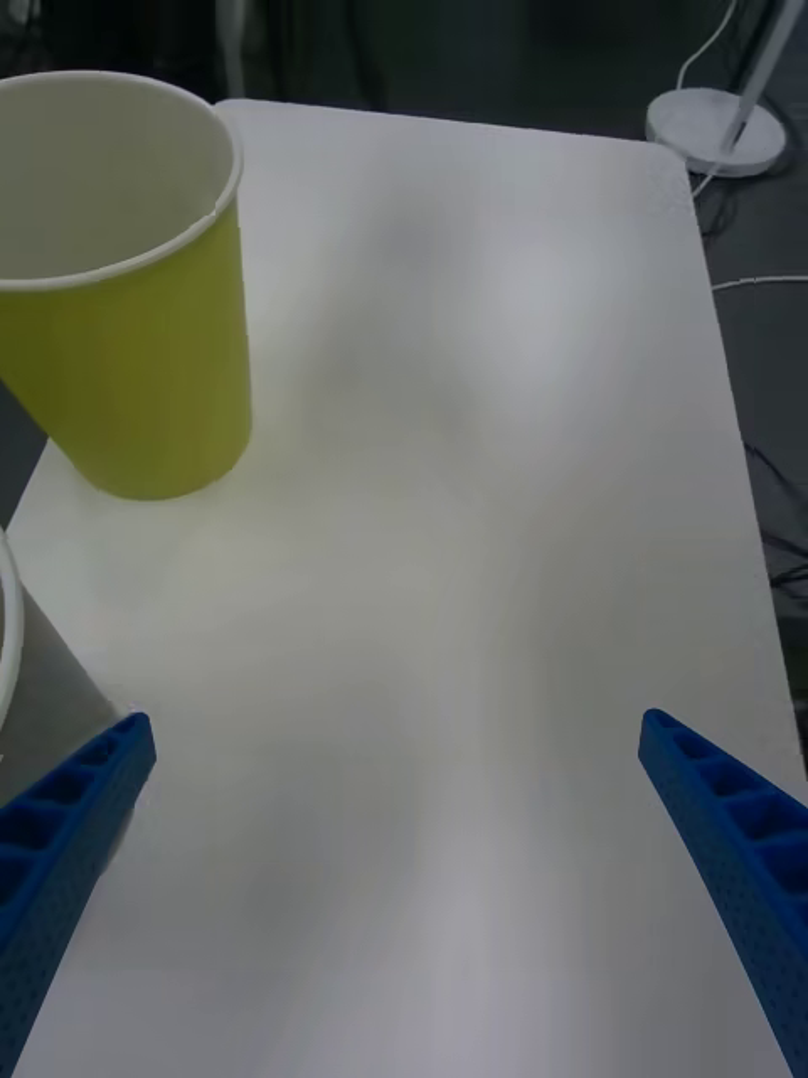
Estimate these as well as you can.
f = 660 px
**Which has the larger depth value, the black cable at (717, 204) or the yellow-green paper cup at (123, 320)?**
The black cable is the more distant one.

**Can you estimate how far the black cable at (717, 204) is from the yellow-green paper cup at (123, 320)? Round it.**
That's roughly 233 centimeters.

